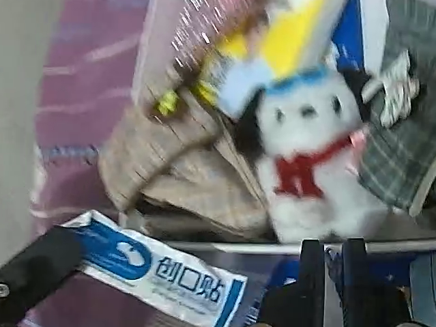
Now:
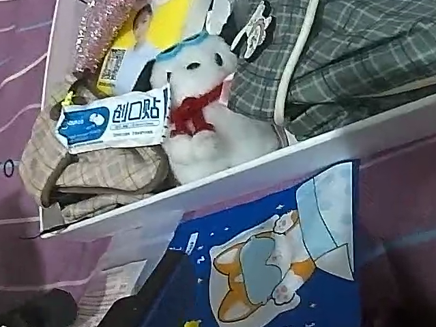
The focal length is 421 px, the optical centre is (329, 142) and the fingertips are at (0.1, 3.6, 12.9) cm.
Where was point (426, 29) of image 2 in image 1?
out of view
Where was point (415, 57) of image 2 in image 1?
out of view
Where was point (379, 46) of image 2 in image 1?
out of view
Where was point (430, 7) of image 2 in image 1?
out of view
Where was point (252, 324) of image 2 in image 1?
out of view
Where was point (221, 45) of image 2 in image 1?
[343, 88]
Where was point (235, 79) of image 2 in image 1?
[369, 147]
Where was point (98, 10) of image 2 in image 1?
[205, 11]
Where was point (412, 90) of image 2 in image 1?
out of view
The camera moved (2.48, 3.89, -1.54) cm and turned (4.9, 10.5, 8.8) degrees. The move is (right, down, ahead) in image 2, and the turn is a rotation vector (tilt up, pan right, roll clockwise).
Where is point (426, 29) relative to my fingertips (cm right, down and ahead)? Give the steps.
In image 1: out of view, so can't triangulate
Depth by eye ≈ 12.2 cm
Right of the camera ≈ 2.9 cm
Down from the camera ≈ -3.5 cm
From the fingertips = (right, down, depth) − fingertips = (2.9, -3.5, 12.2) − (0.1, 3.6, 12.9) = (2.8, -7.1, -0.7) cm
Between the fingers? no
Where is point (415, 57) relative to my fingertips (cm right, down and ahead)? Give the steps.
In image 1: out of view, so can't triangulate
Depth by eye ≈ 12.5 cm
Right of the camera = (x − centre x) × depth / focal length = (415 − 329) × 12.5 / 421 = 2.6 cm
Down from the camera = (y − centre y) × depth / focal length = (57 − 142) × 12.5 / 421 = -2.5 cm
From the fingertips = (right, down, depth) − fingertips = (2.6, -2.5, 12.5) − (0.1, 3.6, 12.9) = (2.5, -6.1, -0.4) cm
Between the fingers? no
